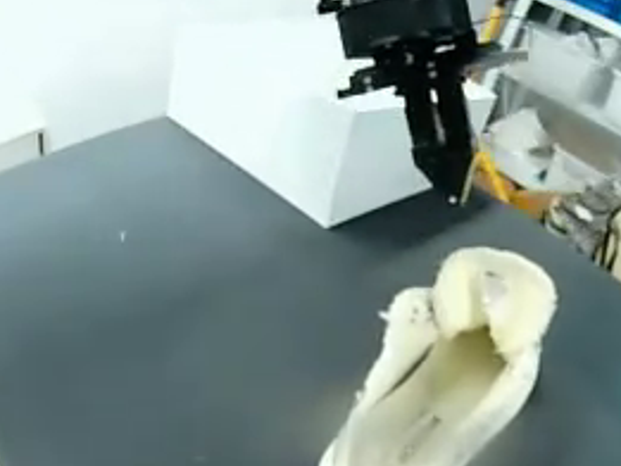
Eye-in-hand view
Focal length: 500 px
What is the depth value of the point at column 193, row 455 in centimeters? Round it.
32
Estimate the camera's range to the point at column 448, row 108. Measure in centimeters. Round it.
33
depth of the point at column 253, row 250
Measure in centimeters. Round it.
52
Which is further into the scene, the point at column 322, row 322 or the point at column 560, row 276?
point at column 560, row 276
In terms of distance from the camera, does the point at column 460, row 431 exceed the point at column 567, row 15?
Nope
